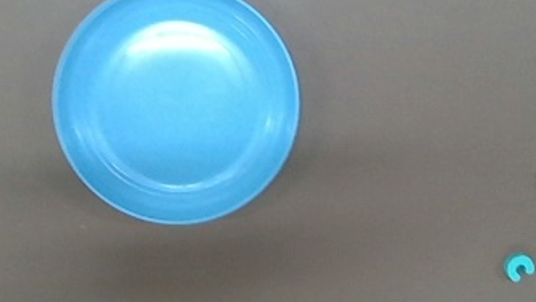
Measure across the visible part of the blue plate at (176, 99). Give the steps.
Physical size ≈ 19.9 cm
Edges: (52, 103), (299, 103)
Size in pixels = 299 − 52 = 247 px
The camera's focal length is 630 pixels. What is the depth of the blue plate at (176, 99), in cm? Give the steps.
Distance from the camera = focal length × physical size / size in pixels = 630 × 19.9 / 247 = 50.8 cm
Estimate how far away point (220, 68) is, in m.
0.52
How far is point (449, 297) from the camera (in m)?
0.56
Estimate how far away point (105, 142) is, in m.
0.52
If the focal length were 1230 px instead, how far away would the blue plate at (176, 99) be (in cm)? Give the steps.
Distance from the camera = focal length × physical size / size in pixels = 1230 × 19.9 / 247 = 99.1 cm
